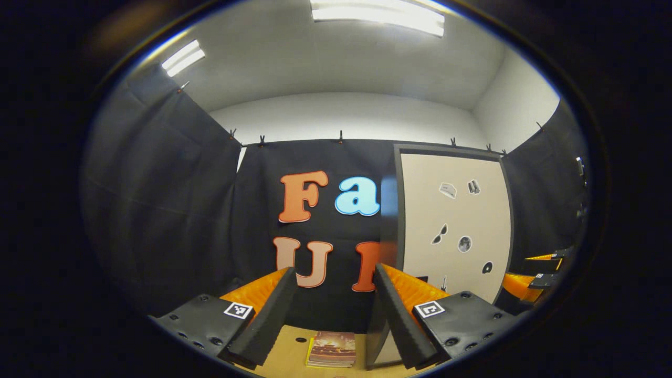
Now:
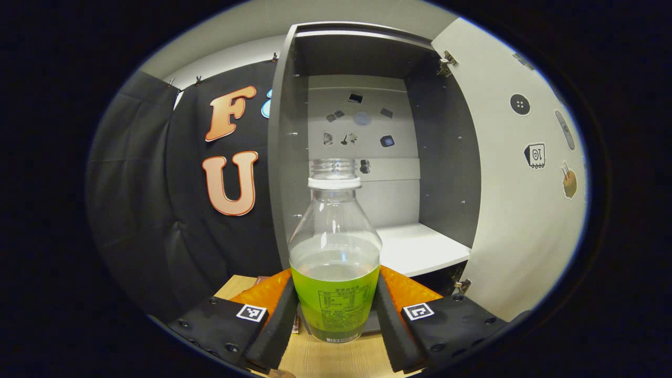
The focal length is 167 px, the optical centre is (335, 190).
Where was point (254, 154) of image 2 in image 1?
[329, 246]
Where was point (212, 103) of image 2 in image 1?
[283, 179]
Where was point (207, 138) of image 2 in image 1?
[280, 219]
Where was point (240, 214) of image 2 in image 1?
[307, 287]
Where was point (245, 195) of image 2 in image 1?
[316, 275]
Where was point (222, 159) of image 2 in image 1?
[296, 243]
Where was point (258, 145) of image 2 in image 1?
[333, 237]
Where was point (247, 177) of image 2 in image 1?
[320, 263]
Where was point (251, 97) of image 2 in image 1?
[324, 186]
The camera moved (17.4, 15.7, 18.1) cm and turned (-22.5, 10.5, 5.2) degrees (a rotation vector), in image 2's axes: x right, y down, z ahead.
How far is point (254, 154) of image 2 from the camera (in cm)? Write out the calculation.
Match in image 1: (329, 246)
Lens distortion: too large to triangulate
Depth ≈ 60.5 cm
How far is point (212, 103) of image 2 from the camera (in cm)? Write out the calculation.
Match in image 1: (283, 179)
Lens distortion: too large to triangulate
Depth ≈ 59.0 cm
